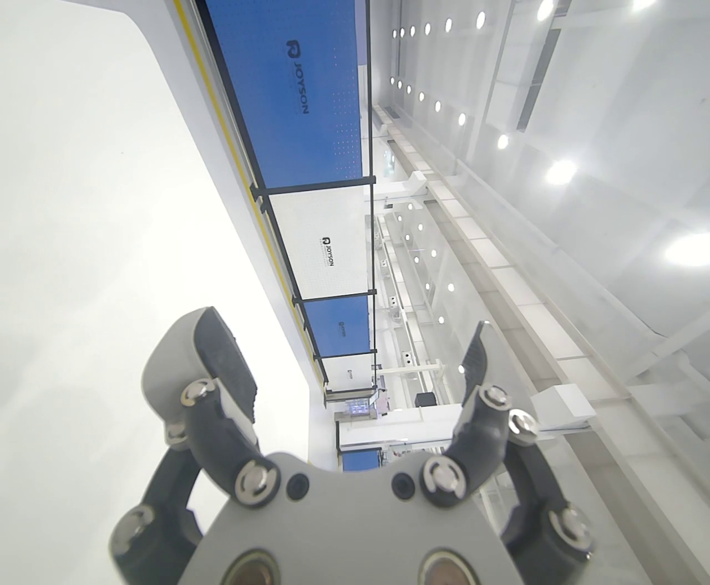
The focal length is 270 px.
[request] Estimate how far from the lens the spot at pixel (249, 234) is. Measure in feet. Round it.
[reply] ~7 feet
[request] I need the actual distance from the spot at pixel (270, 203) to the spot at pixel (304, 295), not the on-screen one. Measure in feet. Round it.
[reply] ~3 feet
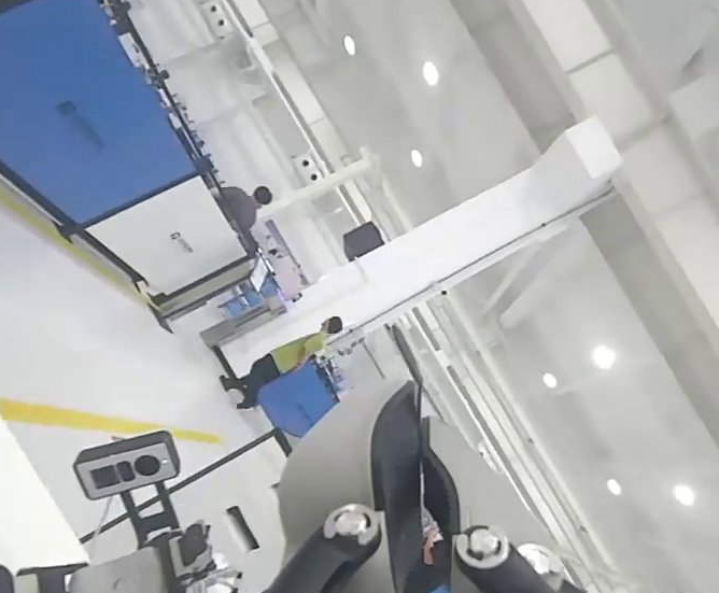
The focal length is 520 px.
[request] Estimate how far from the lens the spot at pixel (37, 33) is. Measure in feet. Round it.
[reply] ~7 feet
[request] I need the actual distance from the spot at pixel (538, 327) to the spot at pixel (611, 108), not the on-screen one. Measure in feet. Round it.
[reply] ~7 feet
